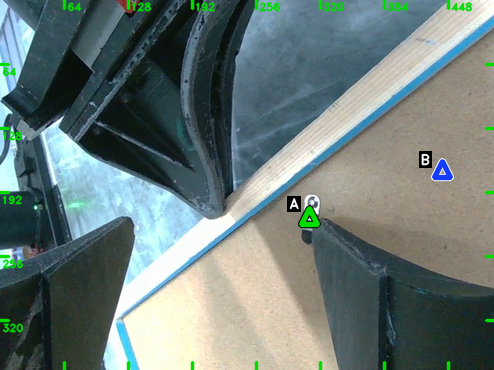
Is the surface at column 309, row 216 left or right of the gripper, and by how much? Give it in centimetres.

Right: 4.1 cm.

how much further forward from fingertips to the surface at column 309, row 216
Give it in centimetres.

Around 0.7 cm.

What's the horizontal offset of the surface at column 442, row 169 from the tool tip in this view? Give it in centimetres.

Right: 8.2 cm.

